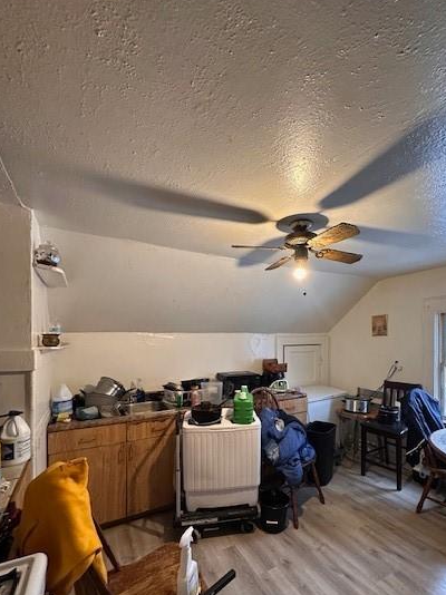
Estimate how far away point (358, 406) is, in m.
3.576
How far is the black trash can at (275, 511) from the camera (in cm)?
235.4
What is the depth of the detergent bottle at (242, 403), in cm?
236.1
